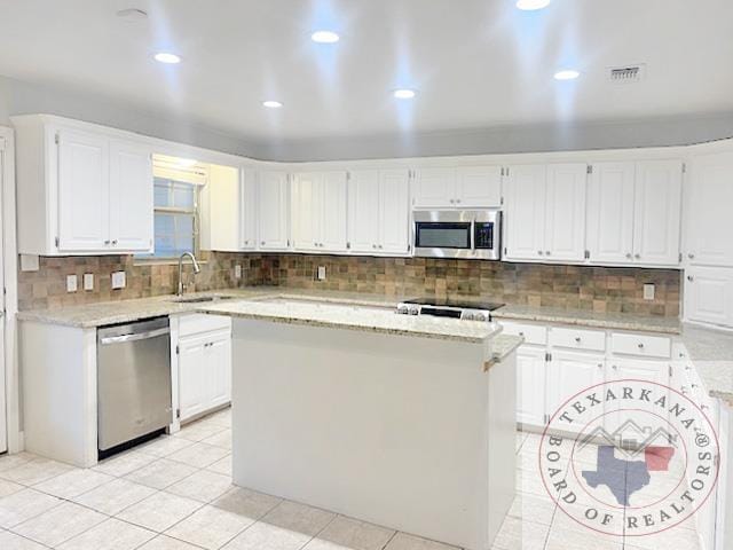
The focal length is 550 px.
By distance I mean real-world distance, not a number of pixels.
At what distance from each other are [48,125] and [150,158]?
0.83 m

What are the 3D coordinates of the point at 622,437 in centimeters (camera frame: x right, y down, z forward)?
(191, 121, 412)

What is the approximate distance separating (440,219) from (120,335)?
9.04 feet

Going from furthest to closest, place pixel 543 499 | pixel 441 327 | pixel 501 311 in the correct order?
pixel 501 311 > pixel 543 499 > pixel 441 327

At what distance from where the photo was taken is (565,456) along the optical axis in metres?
3.95

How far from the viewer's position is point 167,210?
5102 mm

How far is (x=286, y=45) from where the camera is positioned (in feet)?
9.35

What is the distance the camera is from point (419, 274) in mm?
5434

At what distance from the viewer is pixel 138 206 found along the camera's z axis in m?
4.20

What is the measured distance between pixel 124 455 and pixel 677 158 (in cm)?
449

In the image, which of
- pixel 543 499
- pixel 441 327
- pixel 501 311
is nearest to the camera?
pixel 441 327

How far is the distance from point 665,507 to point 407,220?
2.98 meters

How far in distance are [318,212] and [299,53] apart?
2614 millimetres

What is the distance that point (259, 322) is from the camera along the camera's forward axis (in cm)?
323

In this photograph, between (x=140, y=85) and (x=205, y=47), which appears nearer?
(x=205, y=47)

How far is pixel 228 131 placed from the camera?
5.25 meters

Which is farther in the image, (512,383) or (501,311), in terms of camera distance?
(501,311)

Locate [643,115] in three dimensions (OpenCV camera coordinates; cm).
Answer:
(210, -122, 420)

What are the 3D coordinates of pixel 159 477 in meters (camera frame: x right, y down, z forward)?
(-1.30, 1.27, 3.47)

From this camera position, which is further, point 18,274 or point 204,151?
point 204,151

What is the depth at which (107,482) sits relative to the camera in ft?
11.1

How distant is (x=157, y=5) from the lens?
93.5 inches

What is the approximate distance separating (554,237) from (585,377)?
3.73 feet
